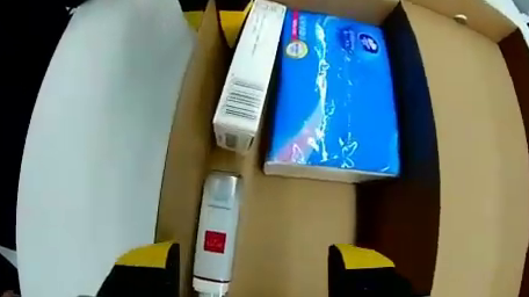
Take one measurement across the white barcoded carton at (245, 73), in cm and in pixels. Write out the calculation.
Physical size ≈ 2.8 cm
Edges: (230, 69), (269, 81)
Size in pixels = sqrt((269 - 230)^2 + (81 - 69)^2) = 41 px
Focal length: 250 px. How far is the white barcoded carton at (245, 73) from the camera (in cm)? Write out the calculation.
Depth = focal length * physical size / size in pixels = 250 * 2.8 / 41 = 17.1 cm
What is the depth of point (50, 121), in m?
0.236
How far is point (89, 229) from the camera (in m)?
0.197
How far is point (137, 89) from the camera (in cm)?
24.0
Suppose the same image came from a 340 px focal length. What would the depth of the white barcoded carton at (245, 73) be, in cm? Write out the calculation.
Depth = focal length * physical size / size in pixels = 340 * 2.8 / 41 = 23.2 cm
